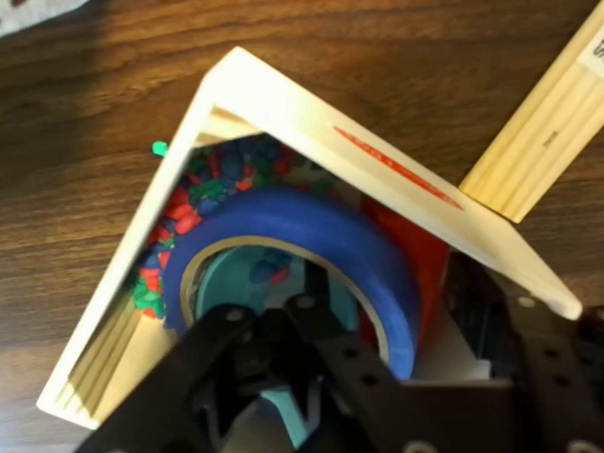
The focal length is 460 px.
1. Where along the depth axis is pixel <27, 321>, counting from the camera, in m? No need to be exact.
Estimated at 0.22 meters.
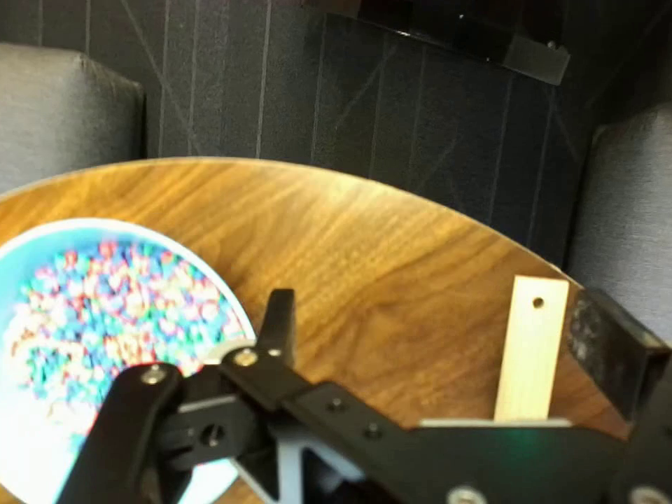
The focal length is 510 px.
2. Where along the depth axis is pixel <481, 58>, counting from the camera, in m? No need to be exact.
Estimated at 1.25 meters.
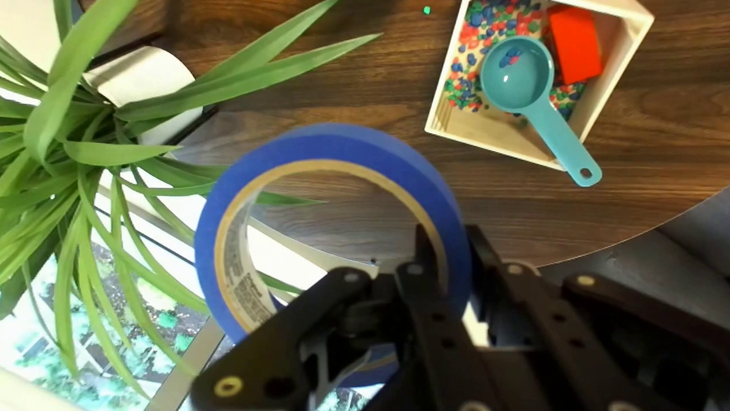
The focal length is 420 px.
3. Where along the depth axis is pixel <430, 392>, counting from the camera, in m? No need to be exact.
Estimated at 0.07 meters.
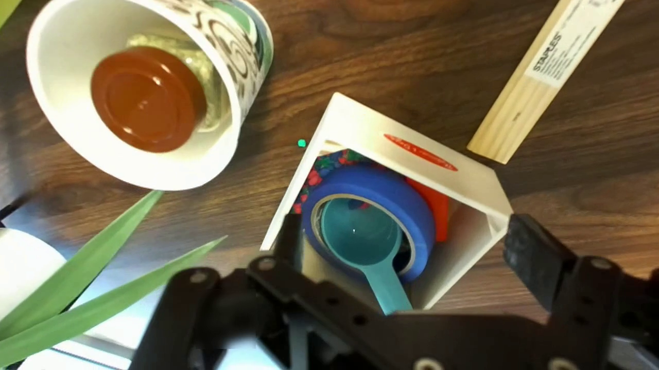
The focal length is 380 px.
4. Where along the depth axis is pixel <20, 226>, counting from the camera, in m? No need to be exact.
Estimated at 0.38 meters.
